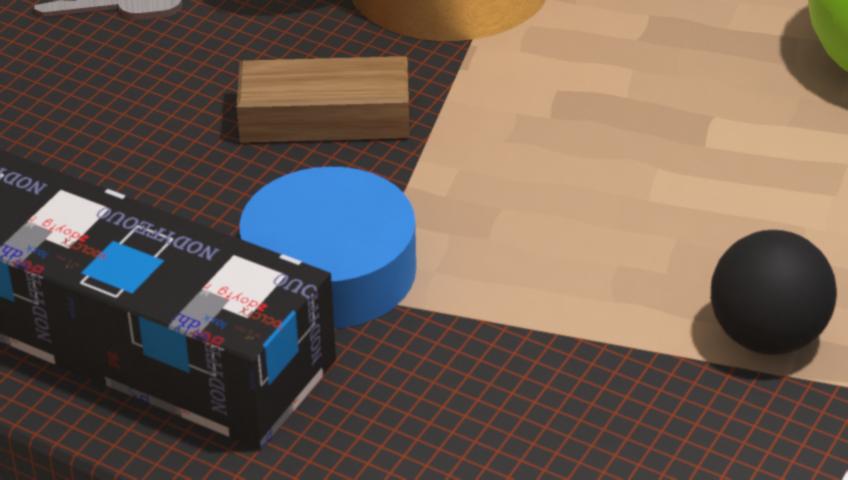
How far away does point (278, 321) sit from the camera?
653 millimetres

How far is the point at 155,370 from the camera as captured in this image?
26.35 inches

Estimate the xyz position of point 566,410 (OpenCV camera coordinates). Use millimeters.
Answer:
(45, 53, 678)

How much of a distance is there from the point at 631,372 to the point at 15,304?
0.647ft

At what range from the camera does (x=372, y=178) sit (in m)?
0.732

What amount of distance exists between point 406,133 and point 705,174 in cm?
10.8

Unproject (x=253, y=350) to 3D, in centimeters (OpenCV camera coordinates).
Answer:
(-5.1, 3.3, 64.4)

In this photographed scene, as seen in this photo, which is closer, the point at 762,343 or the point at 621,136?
the point at 762,343

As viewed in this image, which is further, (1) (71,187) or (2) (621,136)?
(2) (621,136)

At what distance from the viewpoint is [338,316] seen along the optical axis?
0.704 m

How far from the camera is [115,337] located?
67.0 centimetres

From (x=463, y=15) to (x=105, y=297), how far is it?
218 millimetres

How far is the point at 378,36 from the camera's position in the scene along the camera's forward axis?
0.829 m

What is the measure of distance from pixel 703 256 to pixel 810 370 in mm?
62

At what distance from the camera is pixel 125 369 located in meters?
0.677

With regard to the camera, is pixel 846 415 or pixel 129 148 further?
pixel 129 148

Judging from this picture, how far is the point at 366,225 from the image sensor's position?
0.714 m

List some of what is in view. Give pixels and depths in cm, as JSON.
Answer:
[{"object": "block", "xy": [323, 99], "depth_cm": 76.9}, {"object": "ball", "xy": [773, 292], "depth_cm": 66.8}]
